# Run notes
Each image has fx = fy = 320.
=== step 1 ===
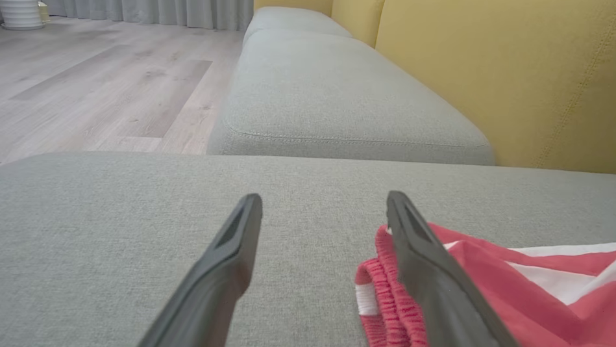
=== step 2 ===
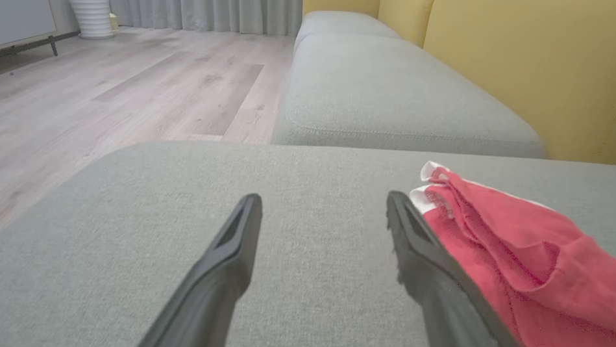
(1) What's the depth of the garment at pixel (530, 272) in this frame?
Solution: About 15.1 cm.
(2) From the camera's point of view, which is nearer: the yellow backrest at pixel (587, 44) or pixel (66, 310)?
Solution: Pixel (66, 310) is closer.
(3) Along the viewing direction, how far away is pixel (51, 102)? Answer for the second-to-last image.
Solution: The depth is 137.6 cm.
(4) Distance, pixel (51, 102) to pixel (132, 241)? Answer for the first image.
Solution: Approximately 152.7 cm.
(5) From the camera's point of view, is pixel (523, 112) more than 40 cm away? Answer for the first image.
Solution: Yes
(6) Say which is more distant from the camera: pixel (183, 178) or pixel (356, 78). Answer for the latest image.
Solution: I think pixel (356, 78).
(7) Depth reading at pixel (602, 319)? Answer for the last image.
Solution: Close to 13.5 cm.
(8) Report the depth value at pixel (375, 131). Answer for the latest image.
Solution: It's 60.0 cm away.
